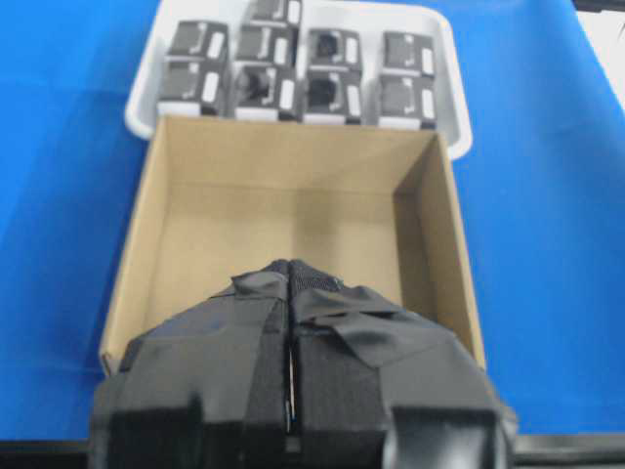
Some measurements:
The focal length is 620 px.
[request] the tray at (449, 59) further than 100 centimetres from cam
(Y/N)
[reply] N.
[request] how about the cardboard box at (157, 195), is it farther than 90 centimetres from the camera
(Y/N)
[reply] N.
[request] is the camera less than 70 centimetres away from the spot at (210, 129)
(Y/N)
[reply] Y.
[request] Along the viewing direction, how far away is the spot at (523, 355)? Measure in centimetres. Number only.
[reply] 41.4
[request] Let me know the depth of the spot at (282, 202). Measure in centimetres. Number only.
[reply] 49.0
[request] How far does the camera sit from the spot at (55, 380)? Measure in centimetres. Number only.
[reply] 37.8
